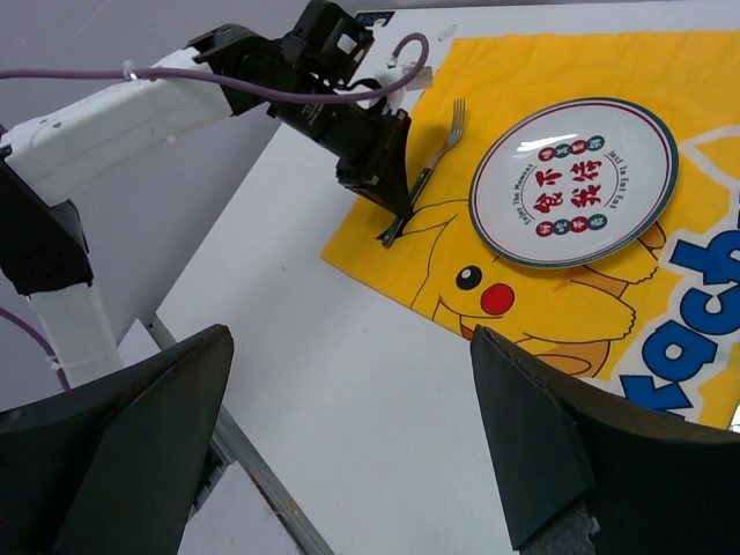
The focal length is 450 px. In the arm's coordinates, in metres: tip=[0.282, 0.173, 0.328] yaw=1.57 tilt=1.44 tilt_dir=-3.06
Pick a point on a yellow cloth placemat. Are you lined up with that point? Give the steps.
Yellow cloth placemat: at (641, 323)
Going straight down, the gripper lands at: (564, 464)
Gap right in the picture ~ 0.085 m
Gap up in the picture ~ 0.106 m
Picture right, in the arm's axes = (cos(yaw), sin(yaw)) = (cos(1.57), sin(1.57)) = (0.001, 1.000)
Picture up, in the arm's axes = (-sin(yaw), cos(yaw)) = (-1.000, 0.001)
Move = gap right * picture right + gap up * picture up = 0.085 * (0.001, 1.000) + 0.106 * (-1.000, 0.001) = (-0.106, 0.085) m
Goal = tip + move = (0.282, 0.173) + (-0.106, 0.085) = (0.176, 0.258) m
Distance to move = sqrt((-0.106)**2 + 0.085**2) = 0.136 m
Lined up (within 0.02 m)? 0.136 >= 0.02, so no
